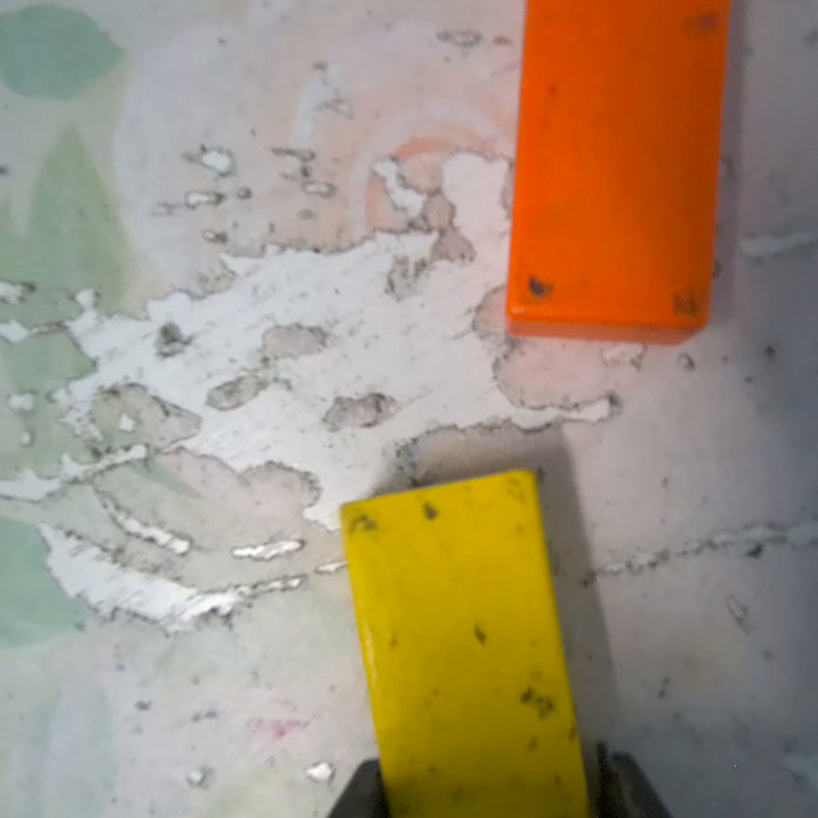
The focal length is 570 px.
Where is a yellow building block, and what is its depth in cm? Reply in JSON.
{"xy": [466, 677], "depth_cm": 8.3}
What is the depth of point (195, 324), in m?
0.098
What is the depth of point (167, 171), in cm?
9.8
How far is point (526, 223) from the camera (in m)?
0.080
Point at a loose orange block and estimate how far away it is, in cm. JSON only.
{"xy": [619, 135], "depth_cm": 7.9}
